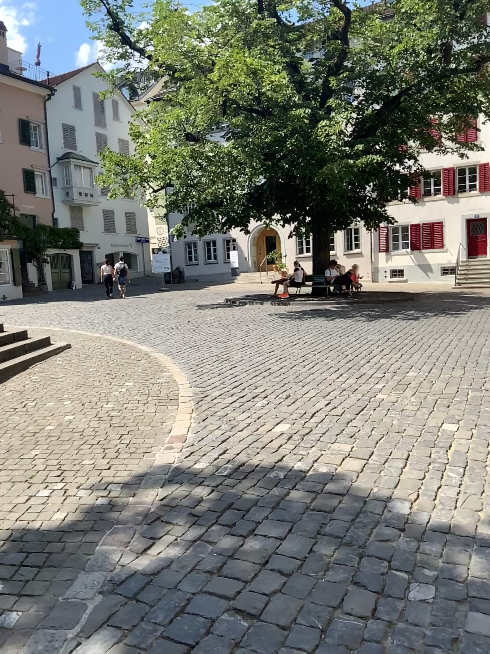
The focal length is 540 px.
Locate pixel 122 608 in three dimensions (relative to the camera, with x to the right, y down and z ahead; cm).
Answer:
(-55, 125, 241)

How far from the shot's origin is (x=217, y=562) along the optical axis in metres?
2.70

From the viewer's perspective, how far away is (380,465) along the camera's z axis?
3.82 m

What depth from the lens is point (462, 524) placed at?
2.96 metres

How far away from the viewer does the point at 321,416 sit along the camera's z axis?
487cm

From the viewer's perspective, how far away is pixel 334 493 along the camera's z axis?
3.41 metres

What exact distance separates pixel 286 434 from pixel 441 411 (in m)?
1.43

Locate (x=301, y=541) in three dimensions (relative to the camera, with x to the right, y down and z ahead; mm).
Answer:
(288, 1129, 2836)

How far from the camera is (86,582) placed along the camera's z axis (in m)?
2.62

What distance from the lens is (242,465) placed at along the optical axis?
3.92m

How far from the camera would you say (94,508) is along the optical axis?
3359 millimetres

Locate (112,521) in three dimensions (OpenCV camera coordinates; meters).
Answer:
(-0.79, 1.15, 3.19)

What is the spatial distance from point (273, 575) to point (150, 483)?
1385 millimetres

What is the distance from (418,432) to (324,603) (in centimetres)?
232

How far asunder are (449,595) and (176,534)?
56.3 inches

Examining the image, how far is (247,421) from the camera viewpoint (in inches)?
190
